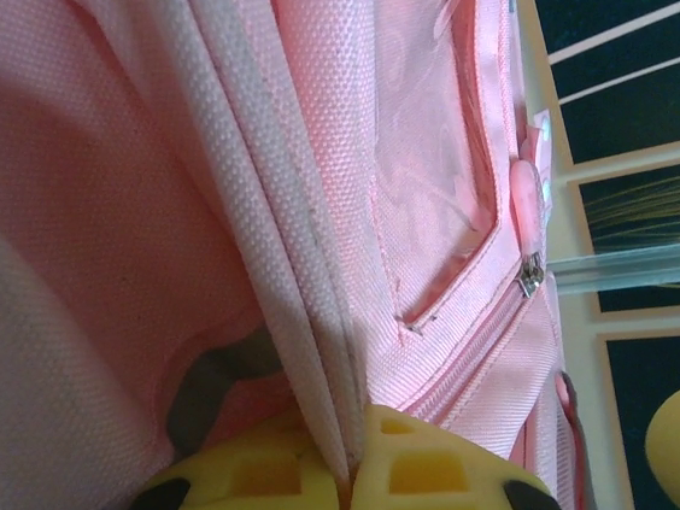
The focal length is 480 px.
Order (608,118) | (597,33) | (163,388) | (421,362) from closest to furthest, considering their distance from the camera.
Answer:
(163,388) → (421,362) → (597,33) → (608,118)

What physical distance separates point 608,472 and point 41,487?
0.749 metres

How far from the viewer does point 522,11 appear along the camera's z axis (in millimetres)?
359

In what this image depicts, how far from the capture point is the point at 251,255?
0.215 feet

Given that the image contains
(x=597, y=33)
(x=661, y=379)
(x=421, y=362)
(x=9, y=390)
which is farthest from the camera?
(x=661, y=379)

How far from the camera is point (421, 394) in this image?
0.138m

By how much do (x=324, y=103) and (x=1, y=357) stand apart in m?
0.061

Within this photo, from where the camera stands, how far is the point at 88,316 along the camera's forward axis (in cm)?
7.3

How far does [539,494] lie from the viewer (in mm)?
62

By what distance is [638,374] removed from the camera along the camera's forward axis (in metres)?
0.670

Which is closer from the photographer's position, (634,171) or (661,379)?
(634,171)

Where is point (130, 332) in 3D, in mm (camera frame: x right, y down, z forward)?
(-34, 13, 77)

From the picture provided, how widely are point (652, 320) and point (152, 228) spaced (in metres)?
0.782

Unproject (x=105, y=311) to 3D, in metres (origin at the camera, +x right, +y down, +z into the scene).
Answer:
(-0.037, 0.009, 0.075)

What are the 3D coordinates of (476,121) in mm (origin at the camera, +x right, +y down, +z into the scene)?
(59, -58, 206)

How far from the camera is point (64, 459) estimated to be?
0.206 ft

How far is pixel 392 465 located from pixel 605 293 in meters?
0.771

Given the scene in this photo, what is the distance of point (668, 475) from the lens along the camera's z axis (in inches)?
24.07

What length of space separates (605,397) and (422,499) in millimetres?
737

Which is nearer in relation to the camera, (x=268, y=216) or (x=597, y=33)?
(x=268, y=216)

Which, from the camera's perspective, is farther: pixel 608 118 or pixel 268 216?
pixel 608 118

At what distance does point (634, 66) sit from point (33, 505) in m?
0.484

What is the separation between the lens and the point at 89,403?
0.066 meters
